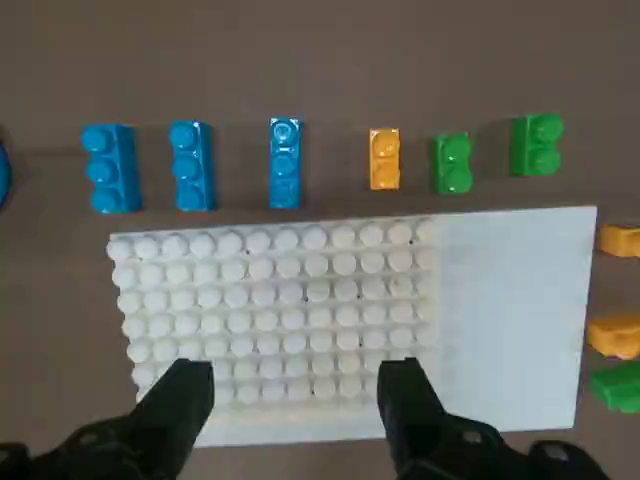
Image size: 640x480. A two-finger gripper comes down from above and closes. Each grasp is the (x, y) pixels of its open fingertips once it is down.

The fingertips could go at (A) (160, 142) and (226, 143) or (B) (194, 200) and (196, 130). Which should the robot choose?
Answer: A

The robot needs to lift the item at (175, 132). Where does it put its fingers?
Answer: [[161, 168], [229, 163]]

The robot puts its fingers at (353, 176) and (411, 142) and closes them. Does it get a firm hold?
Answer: Yes

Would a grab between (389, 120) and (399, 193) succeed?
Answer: Yes

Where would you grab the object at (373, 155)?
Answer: [[359, 160], [405, 158]]

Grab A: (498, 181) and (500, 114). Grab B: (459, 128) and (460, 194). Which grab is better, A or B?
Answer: B

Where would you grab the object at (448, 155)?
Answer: [[425, 166], [471, 161]]

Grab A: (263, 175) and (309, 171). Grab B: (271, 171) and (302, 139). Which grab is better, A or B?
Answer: A

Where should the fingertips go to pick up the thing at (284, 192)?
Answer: [[264, 163], [309, 164]]

